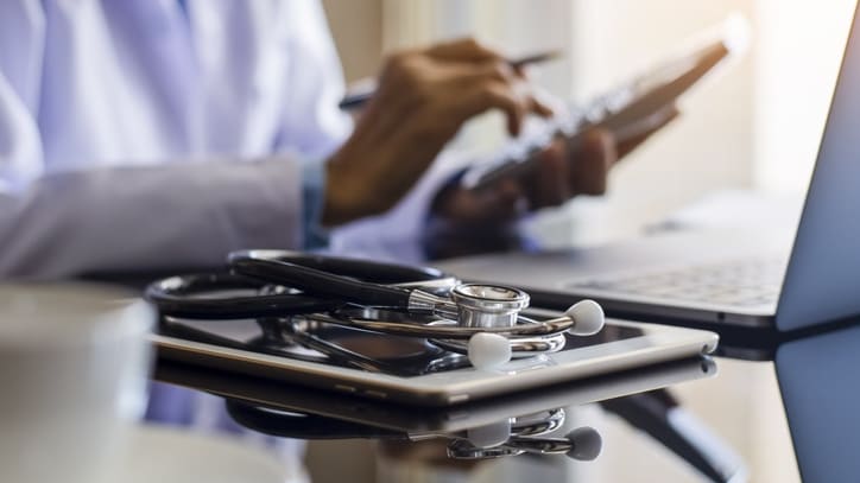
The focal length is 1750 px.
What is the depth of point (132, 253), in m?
1.22
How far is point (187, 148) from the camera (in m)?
1.52
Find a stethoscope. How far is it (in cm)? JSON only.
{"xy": [374, 304], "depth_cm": 77.9}
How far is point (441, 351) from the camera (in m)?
0.77
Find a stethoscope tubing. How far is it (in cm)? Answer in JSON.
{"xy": [291, 274], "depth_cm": 79.8}
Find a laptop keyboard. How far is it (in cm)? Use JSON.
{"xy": [702, 284], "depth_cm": 100.3}
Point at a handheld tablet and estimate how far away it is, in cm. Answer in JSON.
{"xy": [419, 367], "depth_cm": 73.8}
